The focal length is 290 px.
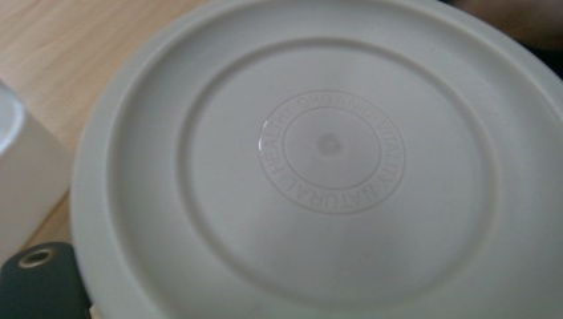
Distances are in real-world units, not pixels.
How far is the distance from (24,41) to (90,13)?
0.055 m

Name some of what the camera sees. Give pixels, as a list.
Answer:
- round lid (319,165)

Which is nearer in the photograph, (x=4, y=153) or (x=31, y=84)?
(x=4, y=153)

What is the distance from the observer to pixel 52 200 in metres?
0.147

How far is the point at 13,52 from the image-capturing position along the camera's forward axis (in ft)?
0.746

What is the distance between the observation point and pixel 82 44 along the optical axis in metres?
0.230

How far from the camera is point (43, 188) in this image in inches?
5.44

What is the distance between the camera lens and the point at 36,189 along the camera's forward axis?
13.5cm

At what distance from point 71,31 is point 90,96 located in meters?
0.084

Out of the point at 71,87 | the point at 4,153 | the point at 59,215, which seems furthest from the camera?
the point at 71,87

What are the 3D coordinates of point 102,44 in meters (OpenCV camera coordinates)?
(-0.143, -0.092, 0.229)

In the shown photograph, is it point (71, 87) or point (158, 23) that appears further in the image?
point (158, 23)

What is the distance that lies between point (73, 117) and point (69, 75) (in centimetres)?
4.4

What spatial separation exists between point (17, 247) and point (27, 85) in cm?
13.3

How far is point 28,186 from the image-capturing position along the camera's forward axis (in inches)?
5.13

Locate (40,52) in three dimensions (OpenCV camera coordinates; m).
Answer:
(-0.191, -0.085, 0.227)

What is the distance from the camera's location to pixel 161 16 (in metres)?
0.245

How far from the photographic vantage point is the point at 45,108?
197mm
